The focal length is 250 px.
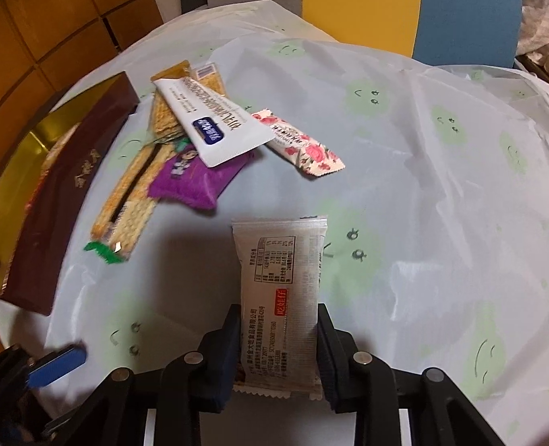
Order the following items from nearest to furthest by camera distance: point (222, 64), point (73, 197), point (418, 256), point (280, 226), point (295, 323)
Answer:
point (295, 323), point (280, 226), point (418, 256), point (73, 197), point (222, 64)

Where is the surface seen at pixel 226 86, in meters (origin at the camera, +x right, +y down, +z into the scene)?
(-0.053, -0.155, 0.247)

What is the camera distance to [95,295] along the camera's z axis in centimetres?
14.5

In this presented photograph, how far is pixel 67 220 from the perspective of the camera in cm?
15.6

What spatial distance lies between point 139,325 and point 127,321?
0.011 m

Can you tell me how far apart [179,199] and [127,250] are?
5.4 centimetres

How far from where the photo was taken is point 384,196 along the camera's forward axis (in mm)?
166

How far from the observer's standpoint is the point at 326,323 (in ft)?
0.310

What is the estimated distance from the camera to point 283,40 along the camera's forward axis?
0.966 feet

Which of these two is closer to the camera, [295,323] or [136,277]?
[295,323]

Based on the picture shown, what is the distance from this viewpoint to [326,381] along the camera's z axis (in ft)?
0.234

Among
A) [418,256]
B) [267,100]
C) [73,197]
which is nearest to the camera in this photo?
[418,256]

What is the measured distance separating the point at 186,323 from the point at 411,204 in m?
0.172

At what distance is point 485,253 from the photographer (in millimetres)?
139

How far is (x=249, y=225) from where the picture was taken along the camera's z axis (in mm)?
124

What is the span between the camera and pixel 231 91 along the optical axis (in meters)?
0.240

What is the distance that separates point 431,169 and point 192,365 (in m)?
0.215

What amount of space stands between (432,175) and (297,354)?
6.90 inches

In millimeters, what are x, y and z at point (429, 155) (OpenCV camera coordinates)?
(137, -64, 184)

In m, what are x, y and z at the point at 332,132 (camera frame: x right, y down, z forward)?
(0.049, -0.078, 0.199)

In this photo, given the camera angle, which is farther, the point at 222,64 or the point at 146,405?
the point at 222,64

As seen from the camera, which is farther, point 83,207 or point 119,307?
point 83,207

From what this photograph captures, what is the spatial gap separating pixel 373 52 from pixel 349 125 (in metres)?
0.203
